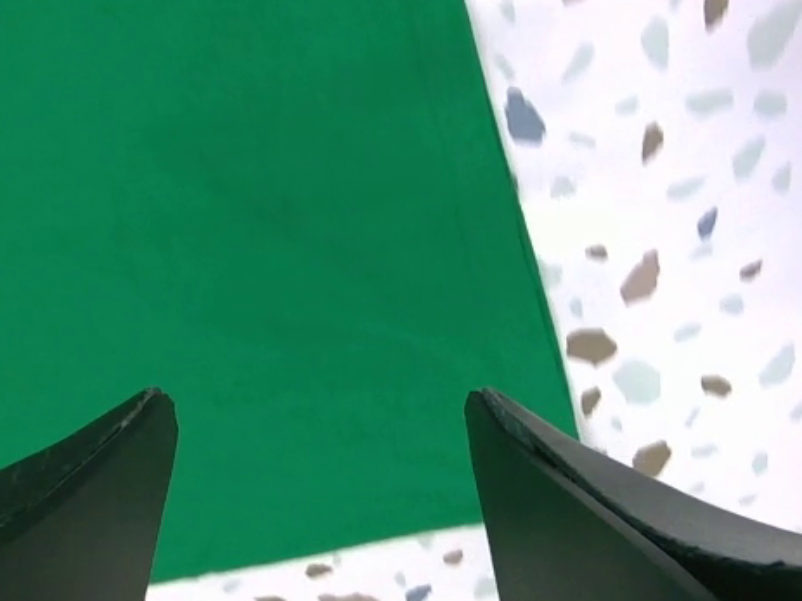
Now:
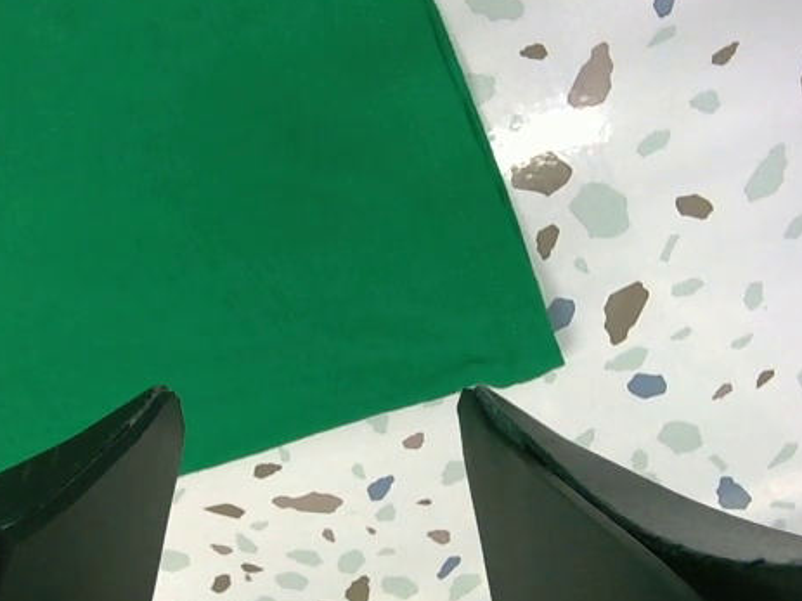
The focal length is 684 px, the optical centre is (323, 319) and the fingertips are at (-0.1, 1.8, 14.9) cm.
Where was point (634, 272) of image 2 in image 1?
[661, 433]
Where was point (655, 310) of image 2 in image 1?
[676, 466]
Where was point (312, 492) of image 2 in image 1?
[356, 593]
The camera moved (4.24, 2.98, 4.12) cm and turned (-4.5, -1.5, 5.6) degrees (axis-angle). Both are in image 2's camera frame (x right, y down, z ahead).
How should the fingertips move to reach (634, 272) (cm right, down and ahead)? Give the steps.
In image 1: (661, 433)
Lens distortion: small
Without the rotation = (661, 433) rotated by (4.5, 1.5, -5.6) degrees = (688, 345)
Disparity in y = 345 - 272 = 73 px
Pixels from centre = 345 - 319 = 26 px
Depth = (focal length * move down - pixels from centre * move ahead) / disparity = (684 * 2.98 - 26 * 4.12) / 73 = (2038.32 - 107.12) / 73 = 1931.2 / 73 = 26.5 cm
Right of the camera = (x - centre x) * depth / focal length = (634 - 323) * 26.5 / 684 = 12.0 cm
Down from the camera = (y - centre y) * depth / focal length = (272 - 319) * 26.5 / 684 = -1.8 cm
From the fingertips = (right, down, depth) - fingertips = (12.0, -1.8, 26.5) - (-0.1, 1.8, 14.9) = (12.1, -3.6, 11.6) cm
Between the fingers? no
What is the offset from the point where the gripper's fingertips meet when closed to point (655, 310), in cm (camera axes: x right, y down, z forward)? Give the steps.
In image 1: (676, 466)
Lens distortion: small
Without the rotation = (676, 466) rotated by (4.5, 1.5, -5.6) degrees = (705, 376)
Disparity in y = 376 - 310 = 66 px
Pixels from centre = 376 - 319 = 57 px
Depth = (focal length * move down - pixels from centre * move ahead) / disparity = (684 * 2.98 - 57 * 4.12) / 66 = (2038.32 - 234.84) / 66 = 1803.48 / 66 = 27.3 cm
Right of the camera ≈ 13.4 cm
Down from the camera ≈ -0.3 cm
From the fingertips = (right, down, depth) - fingertips = (13.4, -0.3, 27.3) - (-0.1, 1.8, 14.9) = (13.5, -2.1, 12.4) cm
Between the fingers? no
